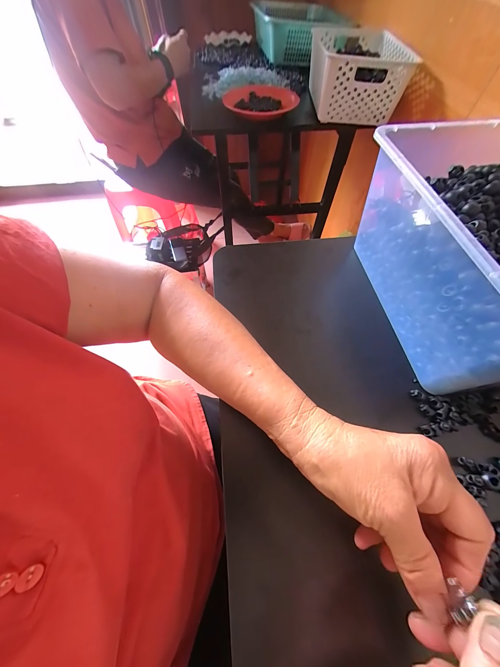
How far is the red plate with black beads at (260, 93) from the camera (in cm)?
67.8
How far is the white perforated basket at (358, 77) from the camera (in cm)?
64.5
